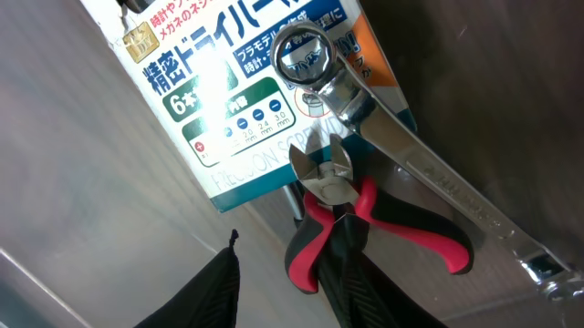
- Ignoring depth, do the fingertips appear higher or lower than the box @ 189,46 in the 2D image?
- lower
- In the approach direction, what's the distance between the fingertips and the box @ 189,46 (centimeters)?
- approximately 2.2cm
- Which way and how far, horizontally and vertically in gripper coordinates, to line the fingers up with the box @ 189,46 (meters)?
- left: 0.030m / up: 0.066m
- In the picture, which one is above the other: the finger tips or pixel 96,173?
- pixel 96,173
